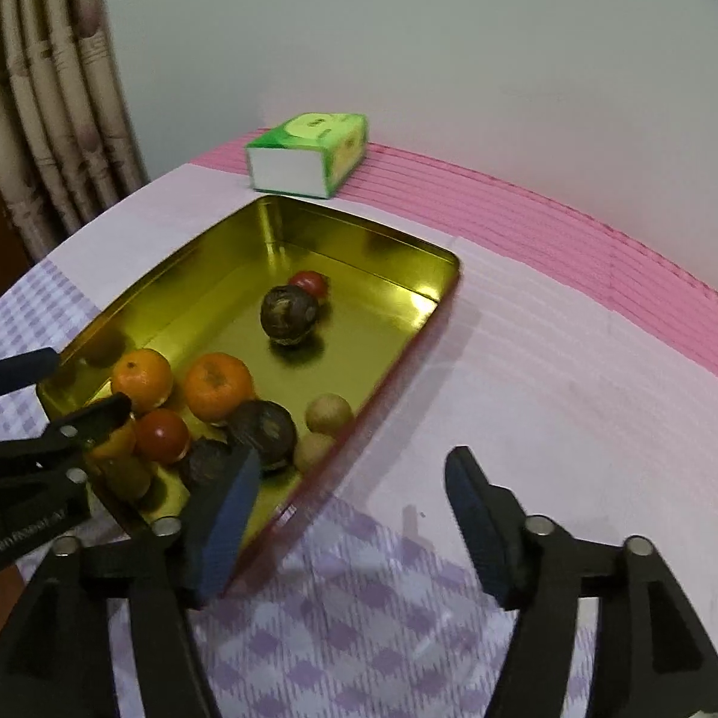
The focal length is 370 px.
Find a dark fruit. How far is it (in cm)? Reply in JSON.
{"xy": [288, 311], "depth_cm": 22.7}
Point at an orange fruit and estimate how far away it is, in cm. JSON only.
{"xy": [141, 373], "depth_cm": 19.4}
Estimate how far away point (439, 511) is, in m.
0.18
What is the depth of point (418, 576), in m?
0.16
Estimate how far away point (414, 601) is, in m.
0.15
